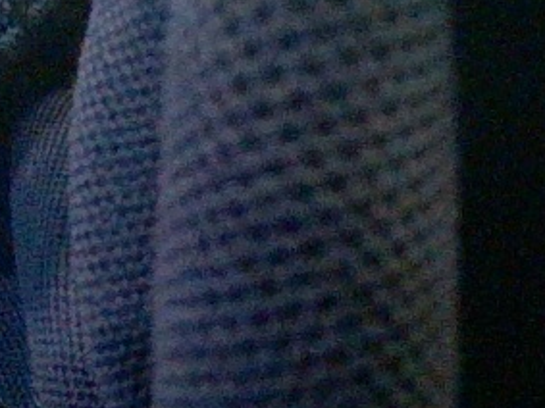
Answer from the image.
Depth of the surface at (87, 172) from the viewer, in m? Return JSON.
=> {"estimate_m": 0.063}
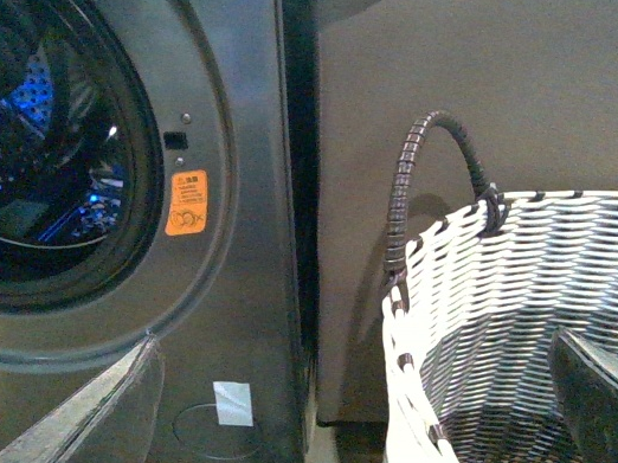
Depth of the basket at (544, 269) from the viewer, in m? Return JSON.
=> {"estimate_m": 0.410}
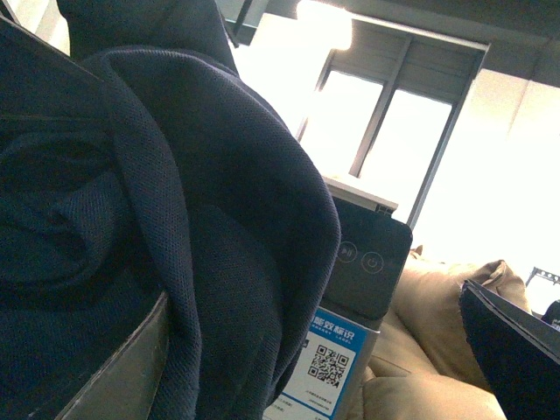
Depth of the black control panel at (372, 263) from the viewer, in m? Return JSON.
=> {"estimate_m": 0.284}
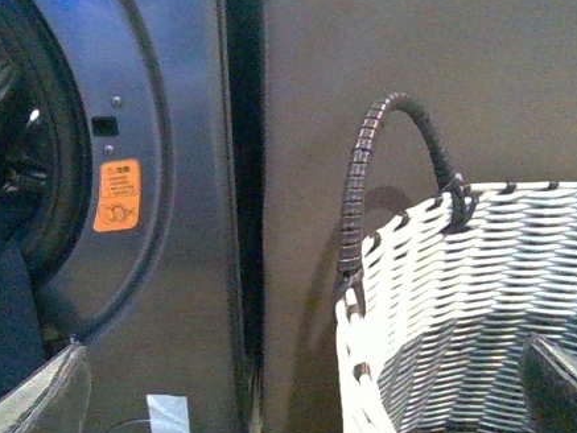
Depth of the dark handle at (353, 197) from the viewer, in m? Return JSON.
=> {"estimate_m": 0.266}
